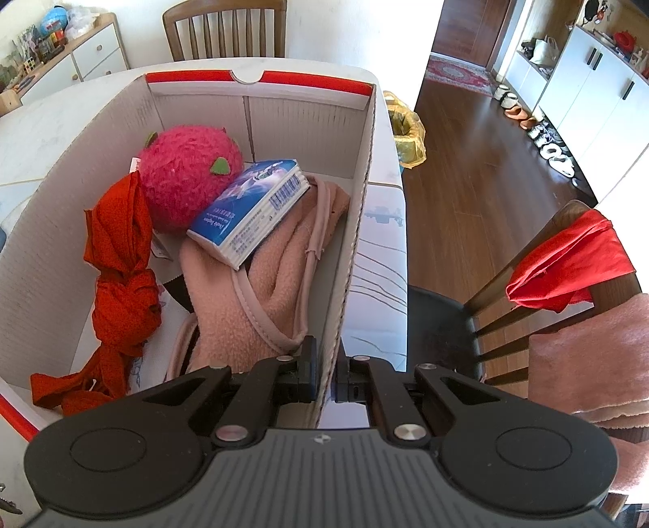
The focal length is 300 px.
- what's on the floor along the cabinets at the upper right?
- a row of shoes
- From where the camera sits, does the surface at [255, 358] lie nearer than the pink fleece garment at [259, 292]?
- Yep.
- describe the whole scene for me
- The gripper is over an open box on a white table, with some soft items and a small packet inside. A wooden chair with cloths draped over it is on the right. Behind that, a dark wood floor runs past white cabinets and a row of shoes toward a door.
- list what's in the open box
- A fuzzy pink ball with green bits, a blue and white packet, a pink fleece cloth and a knotted orange-red cloth.
